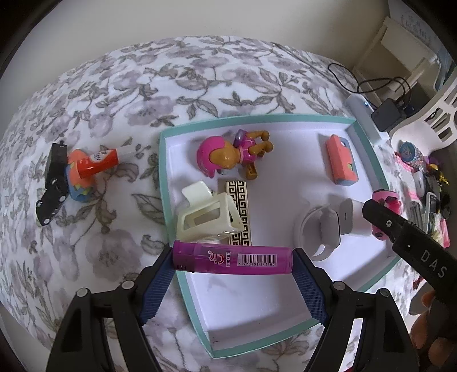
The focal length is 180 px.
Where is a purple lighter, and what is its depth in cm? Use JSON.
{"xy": [233, 259], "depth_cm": 10.4}
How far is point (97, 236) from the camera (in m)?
0.154
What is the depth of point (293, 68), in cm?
27.2
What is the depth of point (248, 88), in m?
0.225
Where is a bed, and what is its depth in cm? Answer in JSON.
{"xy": [114, 94], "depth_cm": 20.5}
